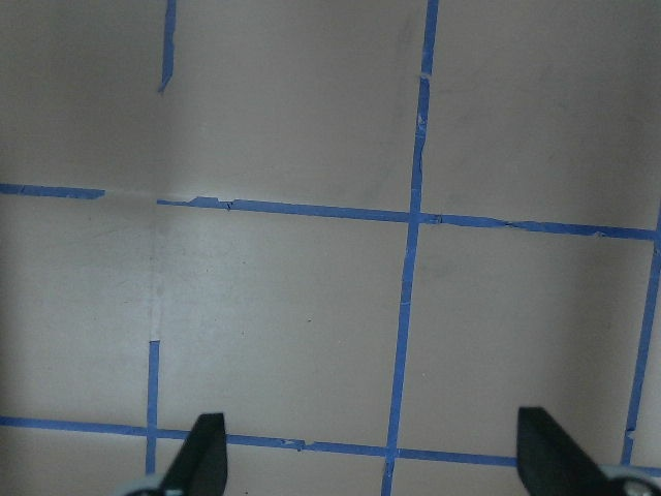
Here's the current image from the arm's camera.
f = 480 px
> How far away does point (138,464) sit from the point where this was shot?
49.8 cm
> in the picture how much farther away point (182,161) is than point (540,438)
33.7 cm
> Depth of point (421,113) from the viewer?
45.5 cm
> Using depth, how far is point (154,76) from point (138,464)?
39.1 cm
